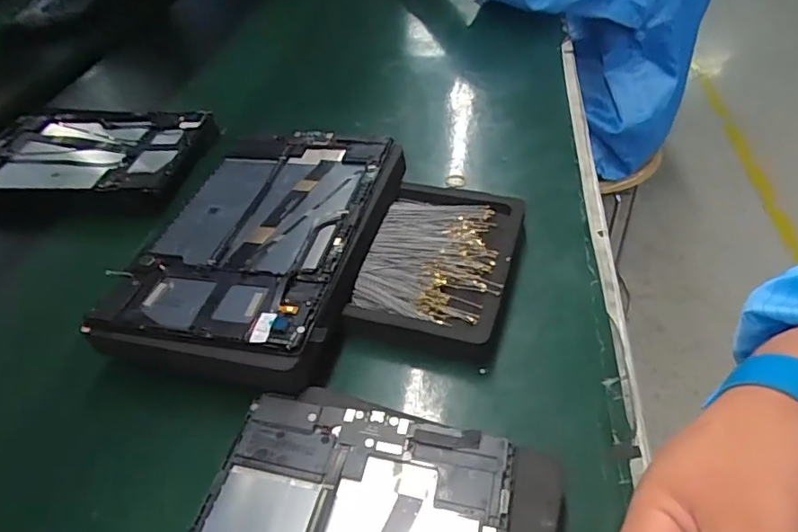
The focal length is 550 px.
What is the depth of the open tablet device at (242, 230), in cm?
41.3
